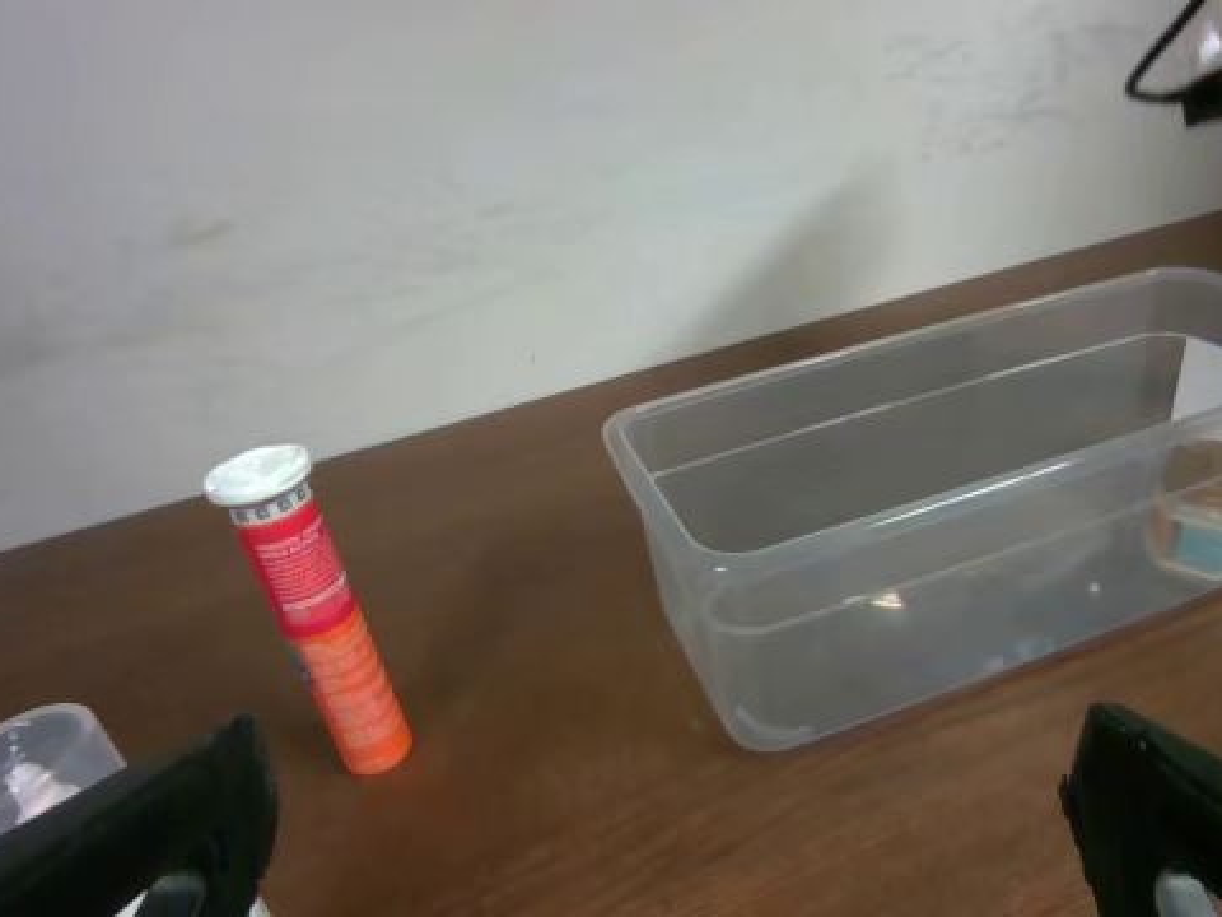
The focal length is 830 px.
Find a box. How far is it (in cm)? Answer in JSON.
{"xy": [1037, 429], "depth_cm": 43.4}
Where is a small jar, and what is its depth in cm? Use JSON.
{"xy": [1213, 508], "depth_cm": 33.3}
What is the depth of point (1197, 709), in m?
0.305
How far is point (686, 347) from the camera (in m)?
0.696
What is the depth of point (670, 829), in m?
0.292
